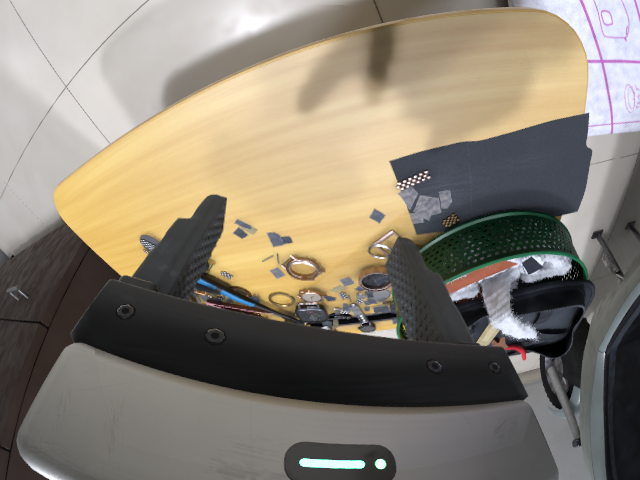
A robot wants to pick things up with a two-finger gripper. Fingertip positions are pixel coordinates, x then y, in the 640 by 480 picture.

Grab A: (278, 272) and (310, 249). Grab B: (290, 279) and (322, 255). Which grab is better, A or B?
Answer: B

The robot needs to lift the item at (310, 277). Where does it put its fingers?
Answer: [[278, 278], [329, 252]]

